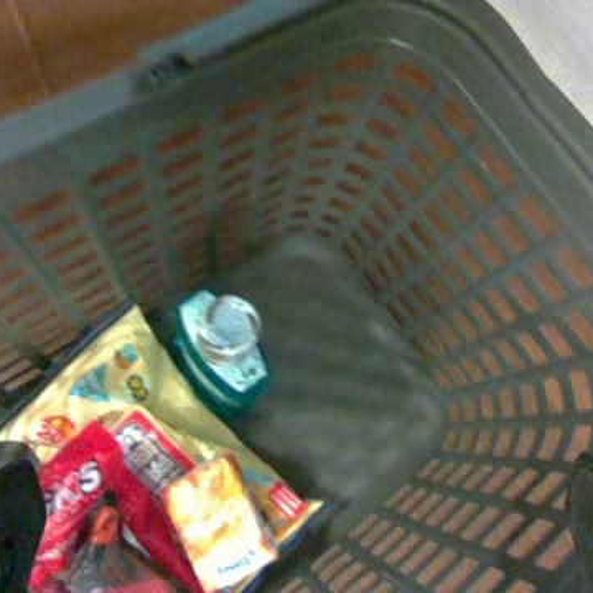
I'm trying to aim at the snack bag at (229, 544) — tell me the sideways and up/down shift. Use cm.
left 5.1 cm, down 22.2 cm
I need the approach-axis distance from the fingertips to the snack bag at (229, 544). Use cm.
about 16.8 cm
What's the approach distance from the fingertips to the blue bottle at (221, 361), in cm?
about 18.4 cm
What's the camera's distance to the basket at (343, 142), in cm?
about 36.0 cm
How far must the end effector travel sideways and vertically to aim directly at the basket at (343, 142), in cm?
right 2.3 cm, up 0.8 cm
Gripper aimed at the blue bottle at (221, 361), within 5 cm? (yes/no)
no
